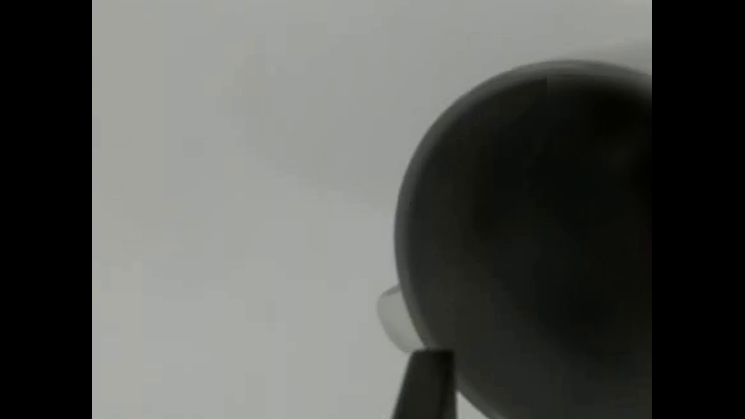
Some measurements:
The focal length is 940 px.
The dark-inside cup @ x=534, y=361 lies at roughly nineteen centimetres from the camera.
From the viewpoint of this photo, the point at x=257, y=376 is forty-three centimetres away.
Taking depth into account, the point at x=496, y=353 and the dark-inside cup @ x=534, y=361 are one centimetre apart.
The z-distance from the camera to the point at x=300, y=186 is thirty-nine centimetres.
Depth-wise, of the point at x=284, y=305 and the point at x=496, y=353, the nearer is the point at x=496, y=353.
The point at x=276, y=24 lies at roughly thirty-seven centimetres from the camera.
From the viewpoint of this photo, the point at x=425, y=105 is thirty-four centimetres away.
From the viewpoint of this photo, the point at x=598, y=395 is eighteen centimetres away.
